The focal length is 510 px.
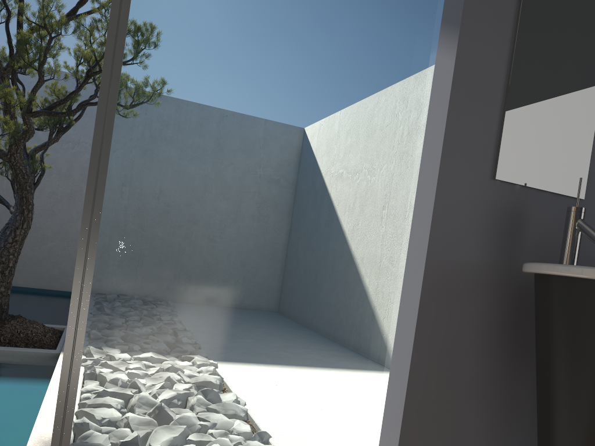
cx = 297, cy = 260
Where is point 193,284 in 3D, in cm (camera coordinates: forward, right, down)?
(134, -27, 6)

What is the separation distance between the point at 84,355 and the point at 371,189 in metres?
0.89

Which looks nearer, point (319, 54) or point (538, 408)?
point (538, 408)

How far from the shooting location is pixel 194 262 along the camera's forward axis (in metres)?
1.34

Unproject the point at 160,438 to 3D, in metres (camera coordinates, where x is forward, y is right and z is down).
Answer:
(1.33, -0.36, 0.46)

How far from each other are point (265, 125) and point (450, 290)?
70cm

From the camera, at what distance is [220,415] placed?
139cm

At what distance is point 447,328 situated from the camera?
58.4 inches

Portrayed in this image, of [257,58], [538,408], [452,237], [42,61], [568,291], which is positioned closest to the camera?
[568,291]

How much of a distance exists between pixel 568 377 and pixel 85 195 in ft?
3.87

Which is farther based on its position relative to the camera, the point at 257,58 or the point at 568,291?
the point at 257,58

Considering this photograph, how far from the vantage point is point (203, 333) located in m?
1.36

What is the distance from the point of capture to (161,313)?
4.31 ft

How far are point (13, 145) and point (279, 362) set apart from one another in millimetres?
3221

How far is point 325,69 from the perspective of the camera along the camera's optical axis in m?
1.43

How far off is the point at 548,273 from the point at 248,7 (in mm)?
993

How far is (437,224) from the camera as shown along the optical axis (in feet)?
4.75

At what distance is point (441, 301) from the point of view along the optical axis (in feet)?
4.82

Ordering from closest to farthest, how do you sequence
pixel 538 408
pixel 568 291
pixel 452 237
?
1. pixel 568 291
2. pixel 538 408
3. pixel 452 237

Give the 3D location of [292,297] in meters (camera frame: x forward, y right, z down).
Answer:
(1.44, -0.01, 0.10)

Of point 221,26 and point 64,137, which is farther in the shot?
point 64,137

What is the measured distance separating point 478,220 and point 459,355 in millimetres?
399

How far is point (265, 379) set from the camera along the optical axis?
56.0 inches
